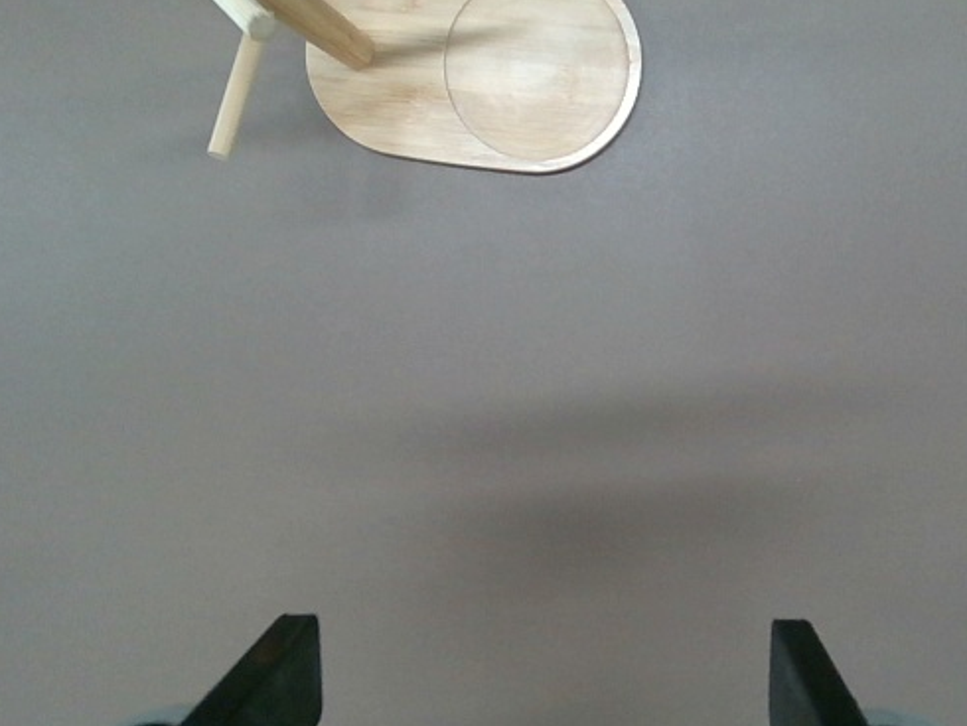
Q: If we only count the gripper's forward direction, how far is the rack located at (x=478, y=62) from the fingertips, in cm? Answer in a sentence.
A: The forward distance from the fingertips along the gripper's pointing direction to the rack located at (x=478, y=62) is 35.1 cm.
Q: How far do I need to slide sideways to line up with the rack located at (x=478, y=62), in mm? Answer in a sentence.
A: The side offset from the fingertips to the rack located at (x=478, y=62) works out to 67 mm to the left.
